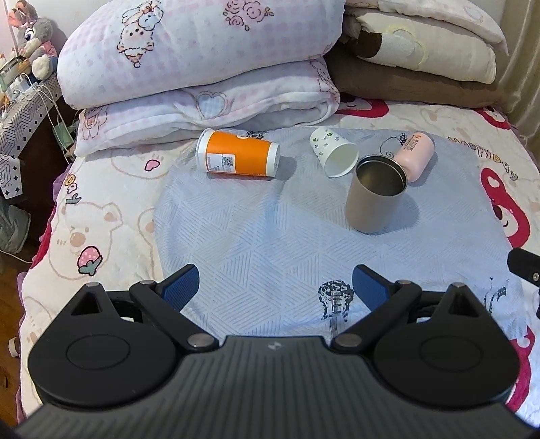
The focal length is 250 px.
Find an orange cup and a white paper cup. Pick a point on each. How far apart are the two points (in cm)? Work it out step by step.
Orange cup: at (238, 158), depth ≈ 41.4 cm
White paper cup: at (332, 156), depth ≈ 41.3 cm
Difference in the image plane ≈ 15.9 cm
Depth difference = 41.4 − 41.3 = 0.1 cm
Straight-line distance = √(difference in the image plane² + depth difference²) = √(15.9² + 0.1²) = 15.9 cm
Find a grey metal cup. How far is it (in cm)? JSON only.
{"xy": [375, 198], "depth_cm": 30.8}
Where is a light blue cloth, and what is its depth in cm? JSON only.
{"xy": [270, 236], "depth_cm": 38.7}
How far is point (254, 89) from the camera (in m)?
0.472
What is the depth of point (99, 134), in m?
0.463
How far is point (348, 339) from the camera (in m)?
0.060
